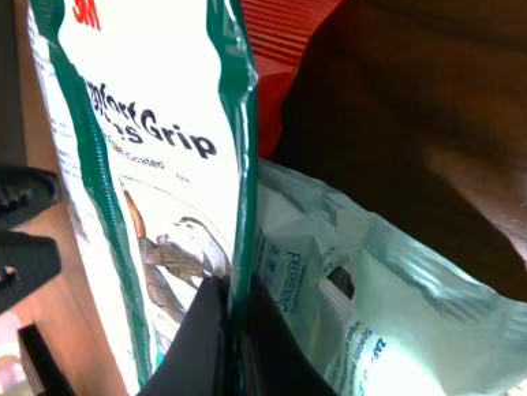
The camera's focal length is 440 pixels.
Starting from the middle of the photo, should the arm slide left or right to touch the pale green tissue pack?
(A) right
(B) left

A

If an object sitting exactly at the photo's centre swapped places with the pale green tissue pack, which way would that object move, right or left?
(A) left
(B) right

B

